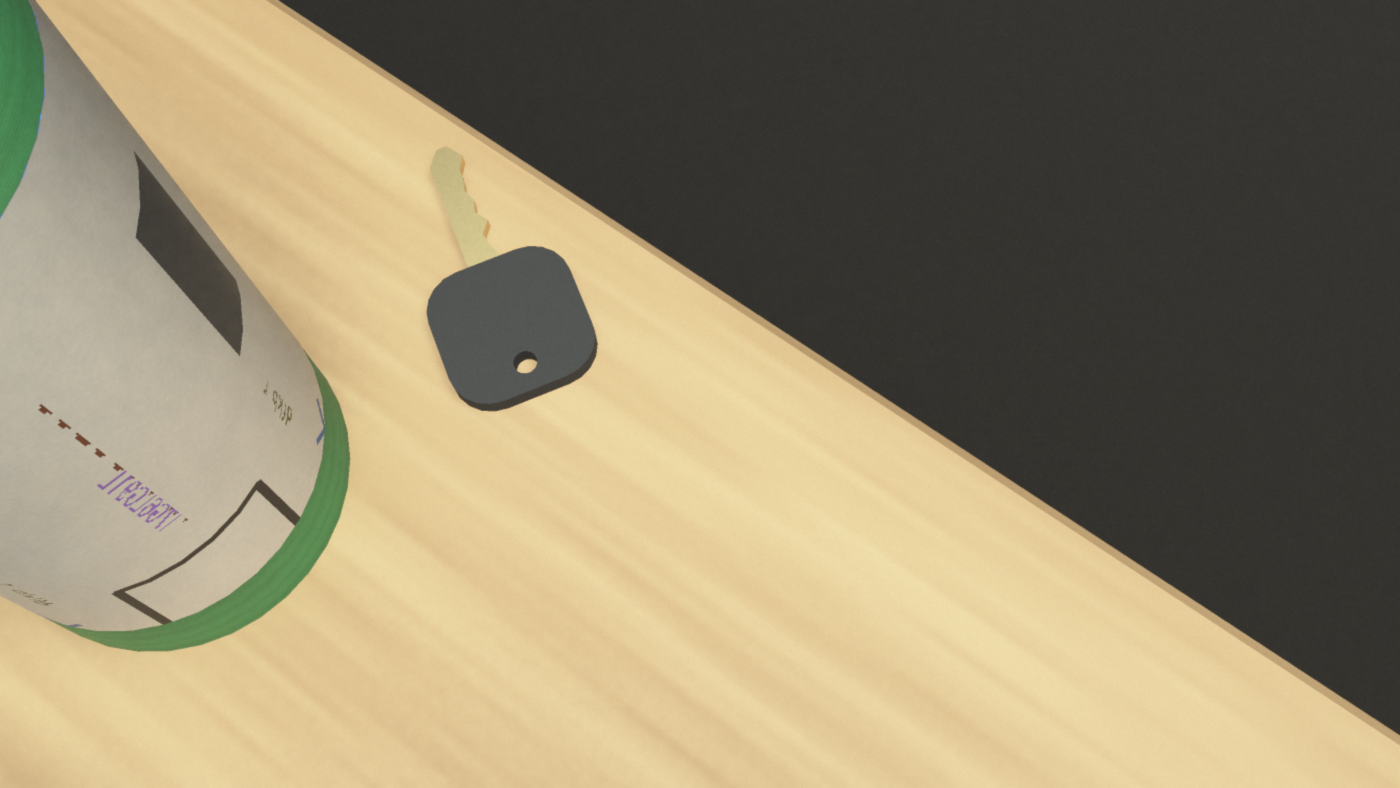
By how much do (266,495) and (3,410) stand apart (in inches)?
2.44

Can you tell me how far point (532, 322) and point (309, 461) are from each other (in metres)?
0.045

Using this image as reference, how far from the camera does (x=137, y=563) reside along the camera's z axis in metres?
0.215

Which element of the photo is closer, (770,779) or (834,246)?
(770,779)

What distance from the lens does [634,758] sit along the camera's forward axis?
24.1 cm

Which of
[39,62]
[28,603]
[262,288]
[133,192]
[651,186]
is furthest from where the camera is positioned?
[651,186]

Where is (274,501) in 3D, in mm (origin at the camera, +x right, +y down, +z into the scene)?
(-63, 16, 233)

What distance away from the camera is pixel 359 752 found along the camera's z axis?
244mm

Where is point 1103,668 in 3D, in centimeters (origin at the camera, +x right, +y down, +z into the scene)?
(6.2, 4.2, 24.1)

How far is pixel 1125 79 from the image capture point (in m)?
0.462

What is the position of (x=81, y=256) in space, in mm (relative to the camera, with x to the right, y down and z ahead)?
(-66, -15, 168)

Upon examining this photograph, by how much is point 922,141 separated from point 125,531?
1.348 feet

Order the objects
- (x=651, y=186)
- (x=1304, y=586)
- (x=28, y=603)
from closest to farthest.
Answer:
(x=28, y=603) < (x=1304, y=586) < (x=651, y=186)

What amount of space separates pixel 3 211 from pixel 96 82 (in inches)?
1.27

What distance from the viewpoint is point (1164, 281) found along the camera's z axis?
0.540 meters

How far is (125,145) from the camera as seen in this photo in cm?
18.0

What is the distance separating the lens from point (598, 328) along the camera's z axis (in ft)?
0.879

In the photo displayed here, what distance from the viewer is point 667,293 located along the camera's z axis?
269 mm

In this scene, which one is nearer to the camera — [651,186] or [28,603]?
[28,603]

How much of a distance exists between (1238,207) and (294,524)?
33.5 cm

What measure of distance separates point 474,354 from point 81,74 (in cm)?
10.0

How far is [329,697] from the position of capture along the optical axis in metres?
0.248

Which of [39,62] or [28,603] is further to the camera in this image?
[28,603]
